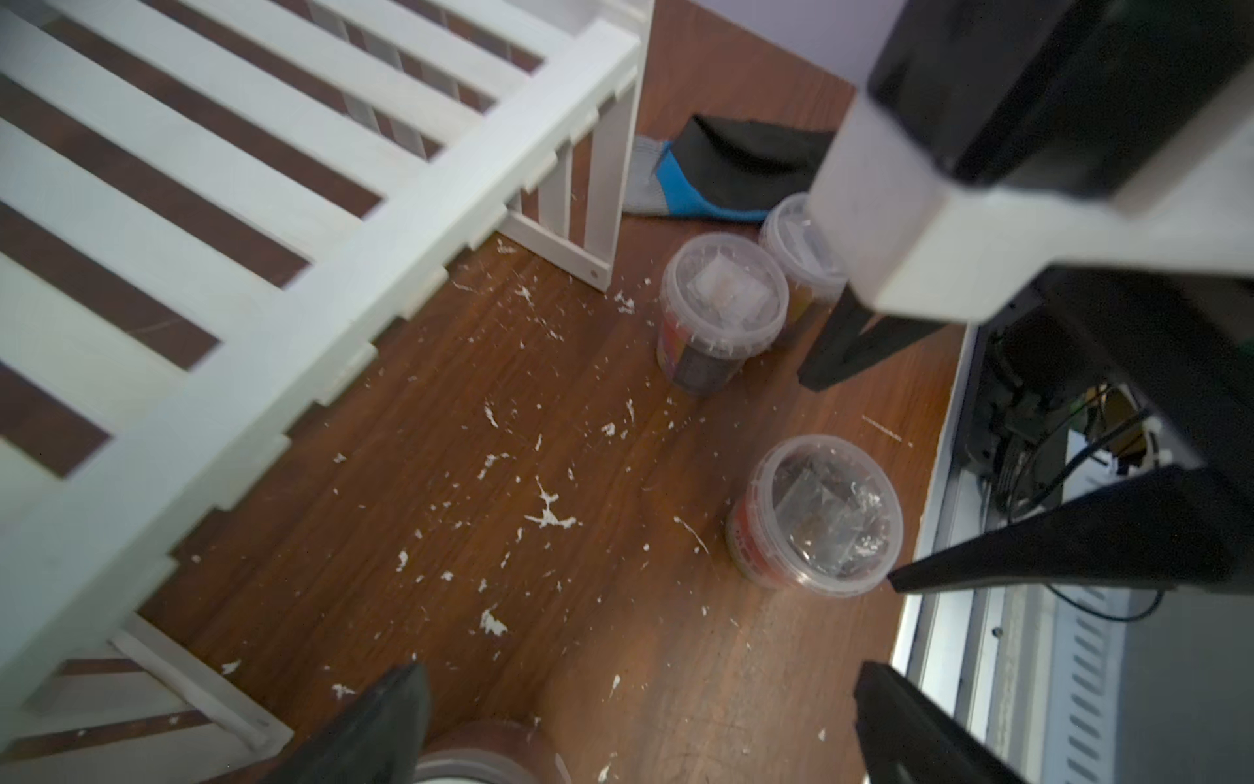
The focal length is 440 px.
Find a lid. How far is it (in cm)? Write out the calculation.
Pixel: (725, 284)
Endpoints: (674, 256), (776, 335)
Apparent span = √((776 - 674)² + (335 - 256)²) = 129 px
Physical span ≈ 7.0 cm
Distance from the camera = focal length · physical span / apparent span = 440 · 7.0 / 129 = 23.9 cm
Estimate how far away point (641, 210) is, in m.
0.341
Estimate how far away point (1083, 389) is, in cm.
29.6
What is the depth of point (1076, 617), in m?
0.268
